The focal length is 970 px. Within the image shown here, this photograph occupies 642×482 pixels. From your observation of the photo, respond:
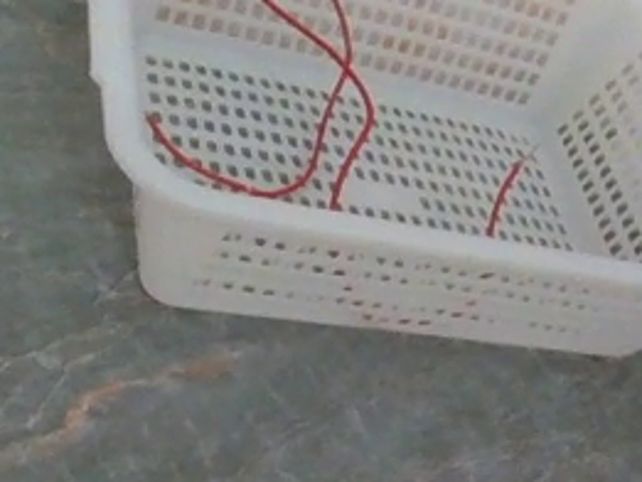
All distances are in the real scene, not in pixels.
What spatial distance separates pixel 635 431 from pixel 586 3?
0.268 metres

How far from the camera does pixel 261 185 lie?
1.673 ft

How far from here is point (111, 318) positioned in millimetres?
424

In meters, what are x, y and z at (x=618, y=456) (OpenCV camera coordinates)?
(0.155, 0.112, 0.491)

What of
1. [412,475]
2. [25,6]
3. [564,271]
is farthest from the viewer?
[25,6]

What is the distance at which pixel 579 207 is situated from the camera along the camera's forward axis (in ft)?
1.960

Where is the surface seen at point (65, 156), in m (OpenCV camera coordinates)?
(-0.124, -0.040, 0.478)

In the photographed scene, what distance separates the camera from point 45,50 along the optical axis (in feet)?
1.724

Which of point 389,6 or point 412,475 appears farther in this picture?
point 389,6

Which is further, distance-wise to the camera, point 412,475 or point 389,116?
point 389,116

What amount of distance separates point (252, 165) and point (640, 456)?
0.838 feet

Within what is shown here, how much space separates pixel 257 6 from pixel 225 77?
1.77 inches

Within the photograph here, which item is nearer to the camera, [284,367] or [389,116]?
[284,367]

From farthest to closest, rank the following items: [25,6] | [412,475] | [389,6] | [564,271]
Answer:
[389,6] > [25,6] > [412,475] > [564,271]

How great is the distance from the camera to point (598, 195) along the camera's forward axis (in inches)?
23.24

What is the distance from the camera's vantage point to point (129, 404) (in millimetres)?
397

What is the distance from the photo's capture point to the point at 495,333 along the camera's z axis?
479 millimetres

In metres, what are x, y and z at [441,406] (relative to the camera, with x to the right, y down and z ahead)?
(0.059, 0.081, 0.465)

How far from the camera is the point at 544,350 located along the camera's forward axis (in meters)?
0.523

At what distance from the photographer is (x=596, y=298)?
1.436ft

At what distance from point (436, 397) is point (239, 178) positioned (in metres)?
0.151

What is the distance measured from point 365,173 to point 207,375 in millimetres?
176

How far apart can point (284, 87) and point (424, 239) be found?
23.1 cm
